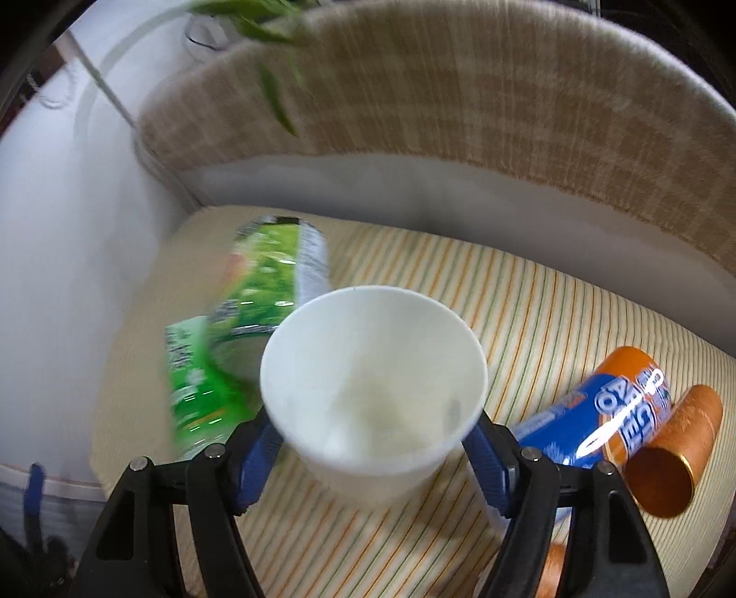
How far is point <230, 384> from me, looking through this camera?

~17.5 centimeters

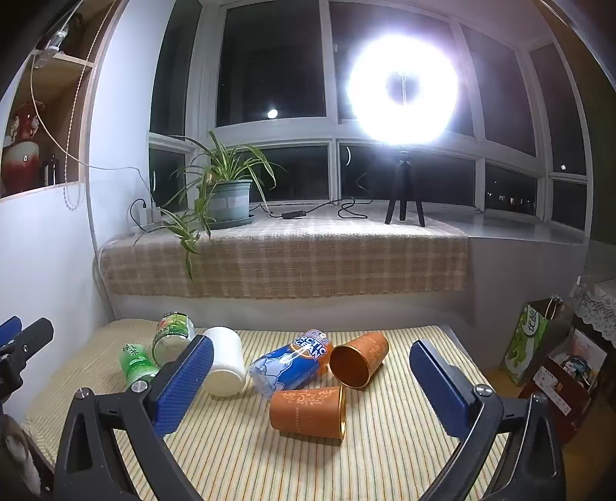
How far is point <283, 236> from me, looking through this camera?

~43.9 centimeters

